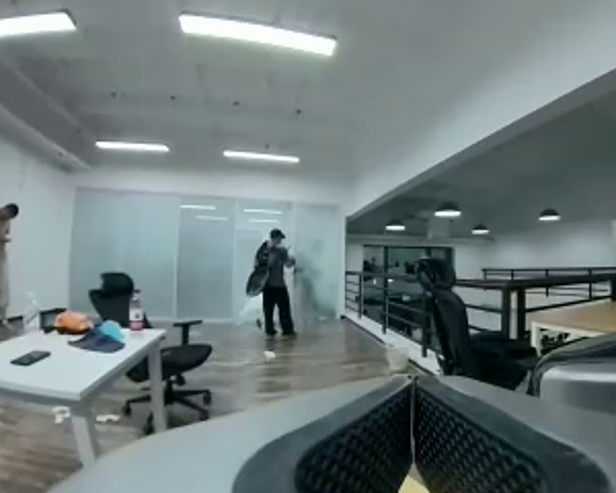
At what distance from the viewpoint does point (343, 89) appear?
14.227ft

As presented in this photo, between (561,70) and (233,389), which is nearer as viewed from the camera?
(561,70)

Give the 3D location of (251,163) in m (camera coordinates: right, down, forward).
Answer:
(-1.185, -1.664, 6.398)

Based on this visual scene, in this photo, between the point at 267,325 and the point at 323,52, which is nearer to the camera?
the point at 323,52

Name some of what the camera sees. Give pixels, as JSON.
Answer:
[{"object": "white desk", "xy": [60, 368]}]

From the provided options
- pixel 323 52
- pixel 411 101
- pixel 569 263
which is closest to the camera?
pixel 323 52

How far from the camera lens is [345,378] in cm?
297.5

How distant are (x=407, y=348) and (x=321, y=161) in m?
4.437

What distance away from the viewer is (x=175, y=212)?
243.14 inches

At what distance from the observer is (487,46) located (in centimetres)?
197.3

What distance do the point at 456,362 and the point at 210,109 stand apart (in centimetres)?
565.9

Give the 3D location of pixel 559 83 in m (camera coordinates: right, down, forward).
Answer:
(1.481, -1.033, 1.324)

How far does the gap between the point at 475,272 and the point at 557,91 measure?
533.4 centimetres

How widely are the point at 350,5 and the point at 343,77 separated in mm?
1368

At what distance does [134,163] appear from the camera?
6.127 meters

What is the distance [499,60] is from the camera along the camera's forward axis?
1.842 meters

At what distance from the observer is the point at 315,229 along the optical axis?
20.972ft

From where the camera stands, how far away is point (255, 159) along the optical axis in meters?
6.411
